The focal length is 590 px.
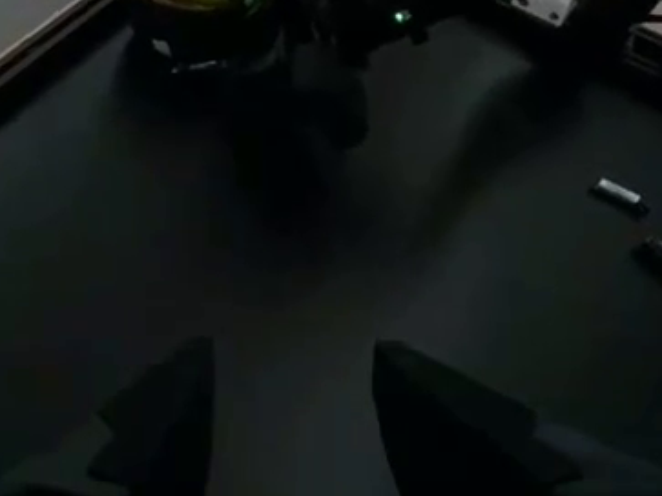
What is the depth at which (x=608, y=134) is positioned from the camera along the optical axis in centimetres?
55.4

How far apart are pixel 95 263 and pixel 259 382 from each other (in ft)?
0.406

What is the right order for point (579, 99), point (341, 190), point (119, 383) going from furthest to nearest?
1. point (579, 99)
2. point (341, 190)
3. point (119, 383)

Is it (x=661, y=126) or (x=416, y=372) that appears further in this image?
(x=661, y=126)

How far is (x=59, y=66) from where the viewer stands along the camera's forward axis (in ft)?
1.401

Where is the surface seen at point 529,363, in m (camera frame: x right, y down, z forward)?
(0.124, 0.074, 0.396)

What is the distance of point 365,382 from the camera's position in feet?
1.167

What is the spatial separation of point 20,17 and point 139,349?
1677mm

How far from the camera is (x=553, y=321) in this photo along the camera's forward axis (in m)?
0.420

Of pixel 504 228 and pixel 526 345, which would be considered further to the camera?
pixel 504 228

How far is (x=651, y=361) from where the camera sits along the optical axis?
425 mm

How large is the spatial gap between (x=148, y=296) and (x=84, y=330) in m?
0.043

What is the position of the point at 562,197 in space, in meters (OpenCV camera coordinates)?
(0.177, -0.039, 0.493)

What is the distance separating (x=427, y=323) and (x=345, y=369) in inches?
2.64

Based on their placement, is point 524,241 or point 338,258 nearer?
point 338,258

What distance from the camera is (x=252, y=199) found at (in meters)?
0.407

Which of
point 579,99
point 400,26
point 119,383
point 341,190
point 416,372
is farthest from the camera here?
point 579,99

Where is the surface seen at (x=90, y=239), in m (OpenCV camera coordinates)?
(-0.151, -0.005, 0.355)

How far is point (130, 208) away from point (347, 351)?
0.167m

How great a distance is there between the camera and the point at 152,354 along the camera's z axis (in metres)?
0.326

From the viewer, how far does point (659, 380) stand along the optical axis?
0.417m

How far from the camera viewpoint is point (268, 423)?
0.324 m

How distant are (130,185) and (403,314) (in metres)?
0.200
